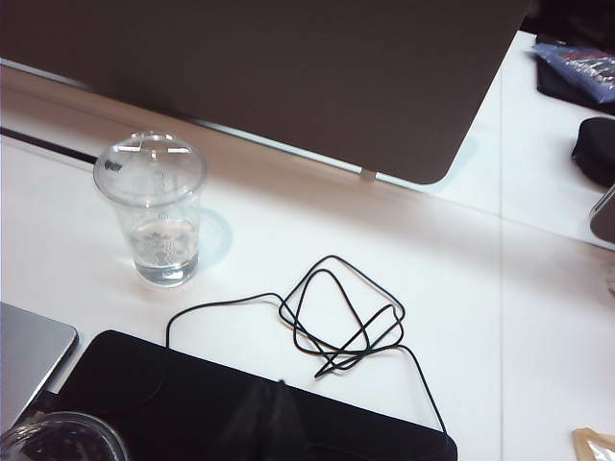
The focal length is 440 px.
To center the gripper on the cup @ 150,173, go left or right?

Left

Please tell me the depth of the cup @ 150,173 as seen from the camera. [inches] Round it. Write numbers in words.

Fifteen inches

